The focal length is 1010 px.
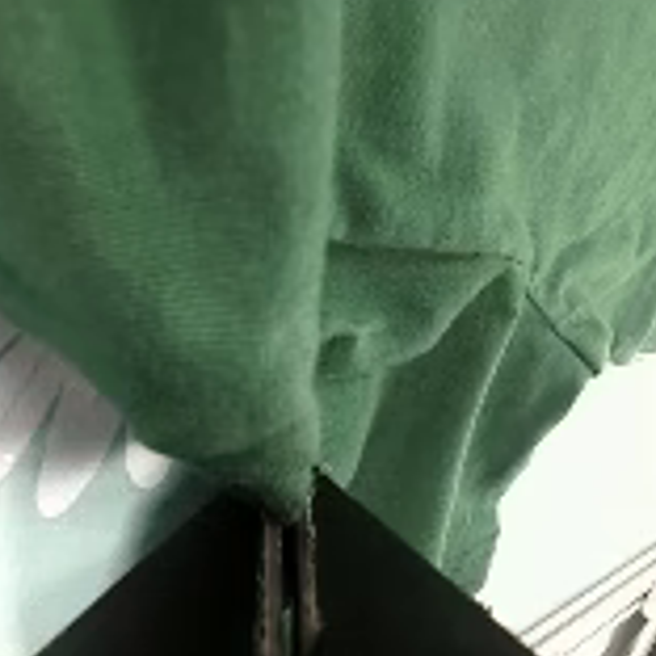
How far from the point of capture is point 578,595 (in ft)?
1.533

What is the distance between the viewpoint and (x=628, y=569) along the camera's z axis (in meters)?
0.518

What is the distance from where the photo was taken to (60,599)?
0.571ft

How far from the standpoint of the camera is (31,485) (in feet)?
0.510

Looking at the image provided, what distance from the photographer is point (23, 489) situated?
15.5cm

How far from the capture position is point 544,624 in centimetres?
44.1

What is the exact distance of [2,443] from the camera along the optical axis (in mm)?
148

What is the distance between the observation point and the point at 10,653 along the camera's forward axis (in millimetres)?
171

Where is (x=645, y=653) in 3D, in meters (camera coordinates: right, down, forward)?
(0.205, 0.211, 0.656)

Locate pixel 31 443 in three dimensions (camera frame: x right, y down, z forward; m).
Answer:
(-0.045, 0.018, 0.152)

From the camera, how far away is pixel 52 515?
0.162m

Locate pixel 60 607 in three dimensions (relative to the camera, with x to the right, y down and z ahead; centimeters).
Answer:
(-4.7, 4.9, 17.5)
